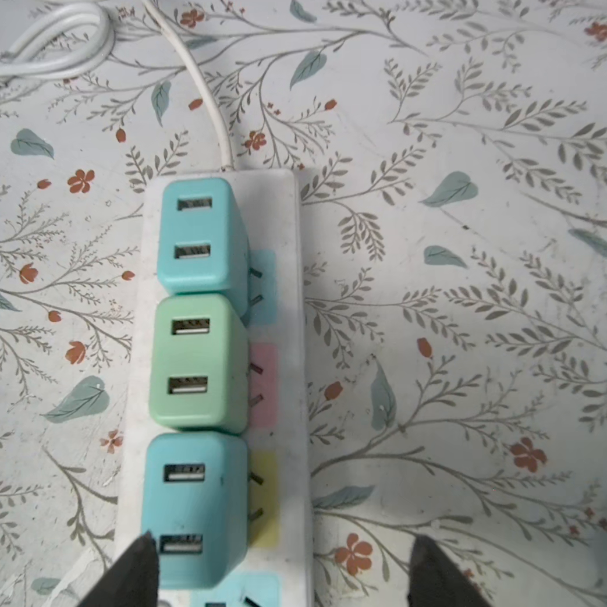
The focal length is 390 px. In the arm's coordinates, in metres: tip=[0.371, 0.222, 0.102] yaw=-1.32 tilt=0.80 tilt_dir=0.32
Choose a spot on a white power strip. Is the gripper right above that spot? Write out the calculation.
White power strip: pixel (279, 552)
Going straight down, the gripper lands at: (291, 527)
Gap right in the image ≈ -0.005 m
Gap up in the image ≈ -0.008 m
Image right, in the arm's axes = (cos(yaw), sin(yaw)) = (cos(-1.32), sin(-1.32)) = (0.248, -0.969)
Image up, in the arm's axes = (-sin(yaw), cos(yaw)) = (0.969, 0.248)
Move = gap right × image right + gap up × image up = -0.005 × (0.248, -0.969) + (-0.008) × (0.969, 0.248) = (-0.009, 0.003) m
New position = tip + move = (0.371, 0.222) + (-0.009, 0.003) = (0.362, 0.225) m
Distance to move = √((-0.009)² + 0.003²) = 0.009 m
Lined up (within 0.02 m)? 0.009 < 0.02, so yes
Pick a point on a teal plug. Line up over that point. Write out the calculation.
Teal plug: pixel (202, 241)
Going straight down, the gripper lands at: (291, 527)
Gap right in the image ≈ -0.028 m
Gap up in the image ≈ 0.089 m
Image right, in the arm's axes = (cos(yaw), sin(yaw)) = (cos(-1.32), sin(-1.32)) = (0.248, -0.969)
Image up, in the arm's axes = (-sin(yaw), cos(yaw)) = (0.969, 0.248)
Move = gap right × image right + gap up × image up = -0.028 × (0.248, -0.969) + 0.089 × (0.969, 0.248) = (0.079, 0.049) m
New position = tip + move = (0.371, 0.222) + (0.079, 0.049) = (0.450, 0.271) m
Distance to move = √(0.079² + 0.049²) = 0.093 m
Already lined up (within 0.02 m)? 0.093 ≥ 0.02, so no
